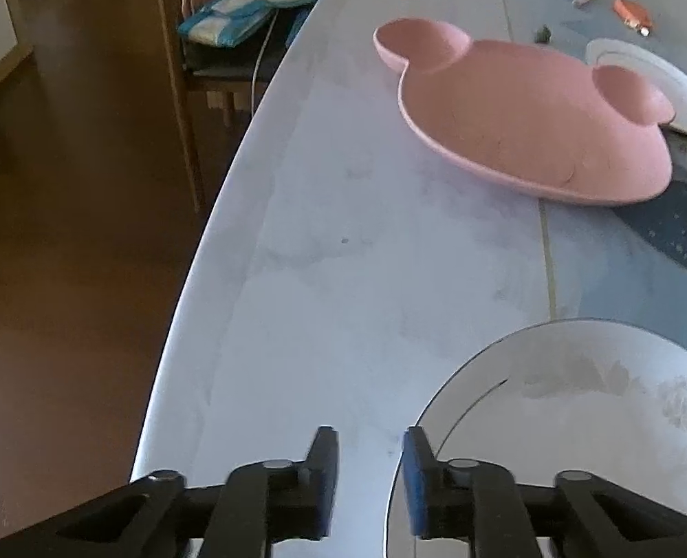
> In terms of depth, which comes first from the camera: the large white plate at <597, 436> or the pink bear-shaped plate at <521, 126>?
That would be the large white plate.
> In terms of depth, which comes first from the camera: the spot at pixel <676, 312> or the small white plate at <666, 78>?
That would be the spot at pixel <676, 312>.
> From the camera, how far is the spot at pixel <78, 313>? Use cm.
Roughly 108.0cm from the viewpoint.
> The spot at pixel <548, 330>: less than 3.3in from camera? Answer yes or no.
no
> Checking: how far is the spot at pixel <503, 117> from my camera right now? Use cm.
About 34.9cm.
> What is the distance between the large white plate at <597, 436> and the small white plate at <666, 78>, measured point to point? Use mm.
That's roughly 438mm.
